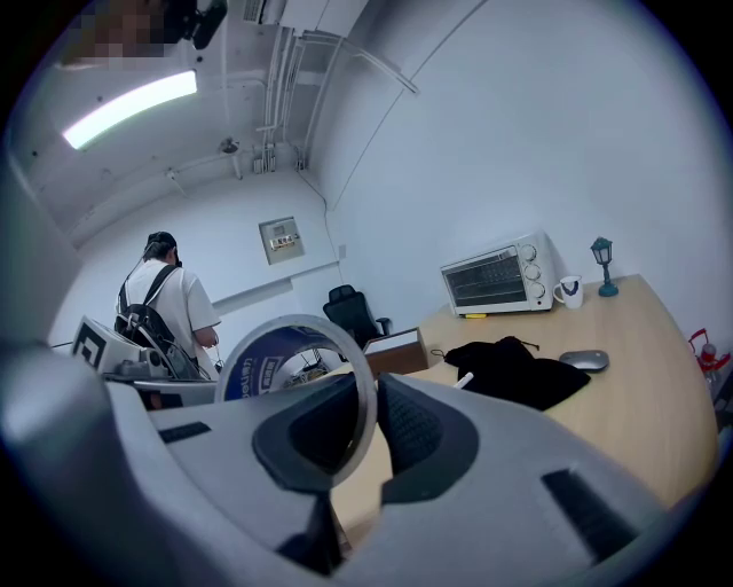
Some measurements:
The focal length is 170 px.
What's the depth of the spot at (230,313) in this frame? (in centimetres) Approximately 172.2 cm
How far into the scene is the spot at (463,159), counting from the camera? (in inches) Approximately 26.9 in
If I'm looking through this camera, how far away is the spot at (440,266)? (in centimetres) Approximately 73.6 cm
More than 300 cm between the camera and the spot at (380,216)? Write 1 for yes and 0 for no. 0
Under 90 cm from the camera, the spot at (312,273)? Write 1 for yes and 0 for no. 0
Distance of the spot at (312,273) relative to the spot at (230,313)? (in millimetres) Approximately 1116 mm
